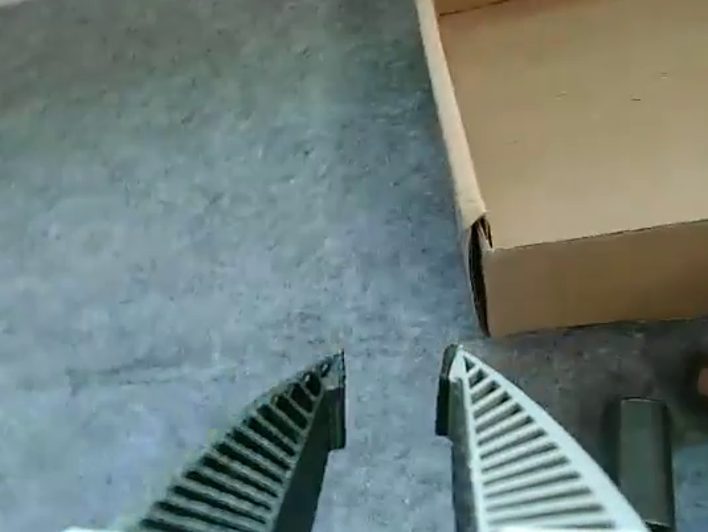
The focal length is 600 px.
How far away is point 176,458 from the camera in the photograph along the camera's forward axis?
18.8cm

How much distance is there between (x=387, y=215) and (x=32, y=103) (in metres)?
0.19

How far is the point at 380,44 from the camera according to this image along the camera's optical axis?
272mm

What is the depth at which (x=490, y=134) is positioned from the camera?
0.22 meters

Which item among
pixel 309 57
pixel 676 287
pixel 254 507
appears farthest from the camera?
pixel 309 57

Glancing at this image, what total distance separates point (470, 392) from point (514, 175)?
0.12m

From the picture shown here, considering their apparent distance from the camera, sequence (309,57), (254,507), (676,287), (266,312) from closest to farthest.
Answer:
(254,507) → (676,287) → (266,312) → (309,57)

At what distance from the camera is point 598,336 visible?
7.11 inches

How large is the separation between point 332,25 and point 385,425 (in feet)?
0.63

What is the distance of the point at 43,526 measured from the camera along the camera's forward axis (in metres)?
0.18

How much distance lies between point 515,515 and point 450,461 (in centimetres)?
9.4

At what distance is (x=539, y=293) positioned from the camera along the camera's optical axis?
16.3cm

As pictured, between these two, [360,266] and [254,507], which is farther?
[360,266]

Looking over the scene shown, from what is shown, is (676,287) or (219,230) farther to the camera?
(219,230)

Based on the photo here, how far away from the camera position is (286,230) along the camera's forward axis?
8.92 inches

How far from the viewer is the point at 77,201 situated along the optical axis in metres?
0.25

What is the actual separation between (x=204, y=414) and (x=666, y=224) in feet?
0.47

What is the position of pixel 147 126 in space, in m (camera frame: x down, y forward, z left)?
(-0.061, 0.268, 0.091)

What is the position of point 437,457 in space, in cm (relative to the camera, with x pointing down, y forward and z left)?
(5.6, 17.4, -2.4)

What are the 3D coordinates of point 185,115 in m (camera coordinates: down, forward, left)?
(-0.066, 0.267, 0.074)

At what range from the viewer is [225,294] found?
0.22 meters

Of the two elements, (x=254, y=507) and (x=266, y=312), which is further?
(x=266, y=312)
